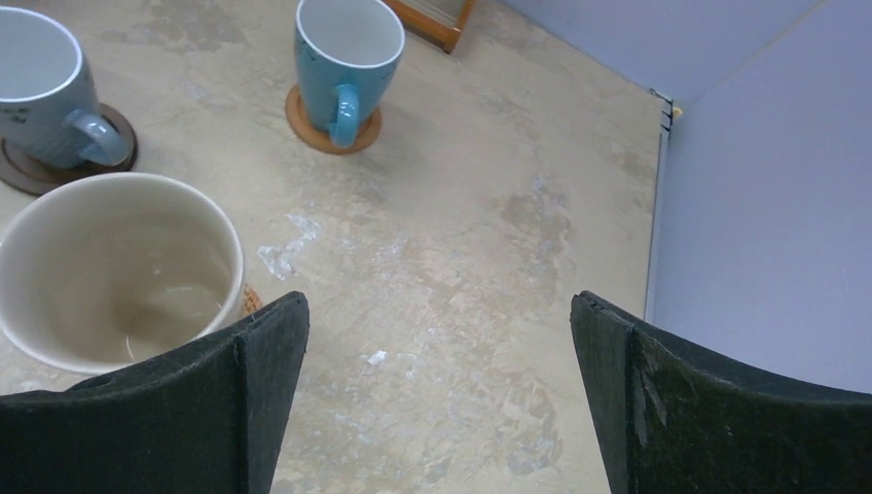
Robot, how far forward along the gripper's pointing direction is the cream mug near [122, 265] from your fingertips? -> Roughly 6.7 cm.
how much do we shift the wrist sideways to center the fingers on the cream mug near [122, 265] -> Left 17.7 cm.
